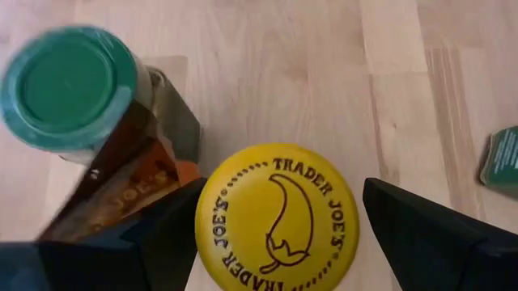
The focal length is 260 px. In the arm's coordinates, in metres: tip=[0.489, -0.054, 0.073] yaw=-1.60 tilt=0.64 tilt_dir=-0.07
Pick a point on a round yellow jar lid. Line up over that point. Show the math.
Round yellow jar lid: pixel (276, 217)
Where the gripper would land: (285, 194)
Offset right in the picture ≈ -0.007 m
Offset up in the picture ≈ -0.010 m
Picture right, in the arm's axes = (cos(yaw), sin(yaw)) = (cos(-1.60), sin(-1.60)) = (-0.029, -1.000)
Picture up, in the arm's axes = (-sin(yaw), cos(yaw)) = (1.000, -0.029)
Move = offset right · picture right + offset up · picture up = -0.007 · (-0.029, -1.000) + (-0.010) · (1.000, -0.029) = (-0.010, 0.007) m
New position = tip + move = (0.489, -0.054) + (-0.010, 0.007) = (0.479, -0.047) m
Length of the move = √((-0.010)² + 0.007²) = 0.012 m
Lined up to begin with (within 0.02 m)? 0.012 < 0.02, so yes
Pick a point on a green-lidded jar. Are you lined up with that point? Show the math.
Green-lidded jar: pixel (72, 87)
Where the gripper would land: (285, 194)
Offset right in the picture ≈ -0.071 m
Offset up in the picture ≈ 0.030 m
Picture right, in the arm's axes = (cos(yaw), sin(yaw)) = (cos(-1.60), sin(-1.60)) = (-0.029, -1.000)
Picture up, in the arm's axes = (-sin(yaw), cos(yaw)) = (1.000, -0.029)
Move = offset right · picture right + offset up · picture up = -0.071 · (-0.029, -1.000) + 0.030 · (1.000, -0.029) = (0.032, 0.070) m
New position = tip + move = (0.489, -0.054) + (0.032, 0.070) = (0.521, 0.016) m
Length of the move = √(0.032² + 0.070²) = 0.077 m
Lined up (within 0.02 m)? 0.077 ≥ 0.02, so no
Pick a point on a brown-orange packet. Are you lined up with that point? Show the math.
Brown-orange packet: pixel (121, 194)
Where the gripper would land: (285, 194)
Offset right in the picture ≈ -0.059 m
Offset up in the picture ≈ -0.002 m
Picture right, in the arm's axes = (cos(yaw), sin(yaw)) = (cos(-1.60), sin(-1.60)) = (-0.029, -1.000)
Picture up, in the arm's axes = (-sin(yaw), cos(yaw)) = (1.000, -0.029)
Move = offset right · picture right + offset up · picture up = -0.059 · (-0.029, -1.000) + (-0.002) · (1.000, -0.029) = (0.000, 0.059) m
New position = tip + move = (0.489, -0.054) + (0.000, 0.059) = (0.489, 0.005) m
Length of the move = √(0.000² + 0.059²) = 0.059 m
Lined up (within 0.02 m)? 0.059 ≥ 0.02, so no
